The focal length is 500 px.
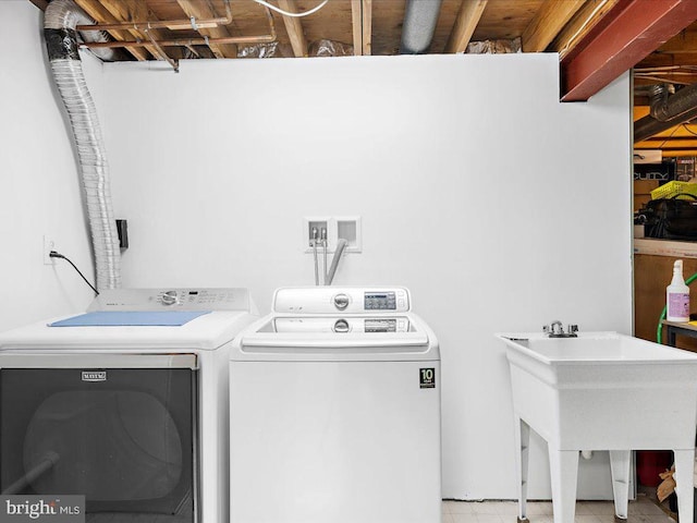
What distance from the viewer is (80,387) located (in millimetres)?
1755

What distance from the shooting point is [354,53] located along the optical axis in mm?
2705

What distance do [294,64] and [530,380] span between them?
6.33ft

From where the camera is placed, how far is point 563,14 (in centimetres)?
227

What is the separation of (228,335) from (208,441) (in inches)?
14.9

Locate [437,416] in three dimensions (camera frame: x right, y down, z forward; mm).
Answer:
(304, 532, 1728)

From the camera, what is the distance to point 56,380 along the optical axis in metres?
1.75

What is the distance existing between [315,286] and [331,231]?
0.30 m

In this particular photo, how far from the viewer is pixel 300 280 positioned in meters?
2.64

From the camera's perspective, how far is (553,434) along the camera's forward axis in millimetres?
1978

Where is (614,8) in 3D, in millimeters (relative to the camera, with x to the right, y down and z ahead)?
(1054, -1002, 1994)

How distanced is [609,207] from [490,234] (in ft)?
2.02

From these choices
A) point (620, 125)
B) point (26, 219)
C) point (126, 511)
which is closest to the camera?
point (126, 511)

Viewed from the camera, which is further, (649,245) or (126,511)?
(649,245)

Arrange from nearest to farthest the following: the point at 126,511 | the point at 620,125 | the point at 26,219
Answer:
the point at 126,511 → the point at 26,219 → the point at 620,125

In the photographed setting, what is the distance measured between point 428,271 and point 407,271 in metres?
0.11

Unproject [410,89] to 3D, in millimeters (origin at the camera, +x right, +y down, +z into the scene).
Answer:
(317, -885, 2598)

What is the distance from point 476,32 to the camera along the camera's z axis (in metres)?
2.78

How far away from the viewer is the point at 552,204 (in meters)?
2.58

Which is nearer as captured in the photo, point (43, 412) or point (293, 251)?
point (43, 412)

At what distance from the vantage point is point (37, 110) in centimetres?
217

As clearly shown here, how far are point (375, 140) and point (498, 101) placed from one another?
656 mm

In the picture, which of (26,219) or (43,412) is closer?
(43,412)
